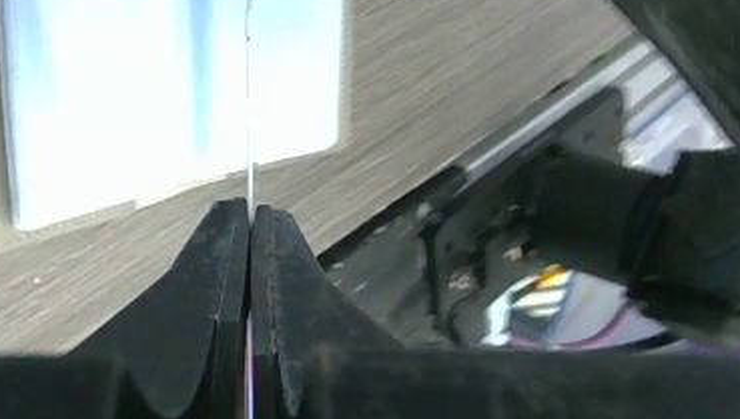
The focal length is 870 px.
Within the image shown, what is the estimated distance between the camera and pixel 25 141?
23.4cm

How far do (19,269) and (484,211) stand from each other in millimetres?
252

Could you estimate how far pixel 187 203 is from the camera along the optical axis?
0.30 metres

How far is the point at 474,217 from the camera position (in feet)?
1.46

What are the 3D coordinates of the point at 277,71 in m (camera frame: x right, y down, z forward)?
(-0.033, -0.049, 0.300)

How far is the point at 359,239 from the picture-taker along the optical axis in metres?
0.39

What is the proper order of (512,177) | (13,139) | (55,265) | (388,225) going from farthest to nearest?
(512,177) > (388,225) > (55,265) > (13,139)

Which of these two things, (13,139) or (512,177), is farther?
(512,177)

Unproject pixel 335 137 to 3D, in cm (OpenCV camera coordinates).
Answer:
(-1.4, -2.8, 33.5)

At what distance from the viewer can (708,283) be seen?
402mm

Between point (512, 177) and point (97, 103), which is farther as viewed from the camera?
point (512, 177)

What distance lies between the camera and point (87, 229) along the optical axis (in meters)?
0.27

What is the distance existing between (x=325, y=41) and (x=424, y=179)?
0.12 metres

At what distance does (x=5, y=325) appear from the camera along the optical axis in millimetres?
259

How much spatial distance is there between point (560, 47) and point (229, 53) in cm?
26.2

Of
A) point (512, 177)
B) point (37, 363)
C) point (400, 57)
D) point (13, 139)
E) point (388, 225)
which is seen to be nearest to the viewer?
point (37, 363)

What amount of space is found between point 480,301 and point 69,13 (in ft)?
0.97

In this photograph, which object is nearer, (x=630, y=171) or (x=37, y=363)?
(x=37, y=363)

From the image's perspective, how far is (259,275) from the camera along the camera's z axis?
0.11m

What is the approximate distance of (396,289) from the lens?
0.42m

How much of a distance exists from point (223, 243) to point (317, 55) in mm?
200

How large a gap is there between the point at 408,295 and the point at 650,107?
0.26 metres

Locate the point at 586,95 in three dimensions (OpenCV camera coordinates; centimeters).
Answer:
(12.6, -6.9, 52.5)
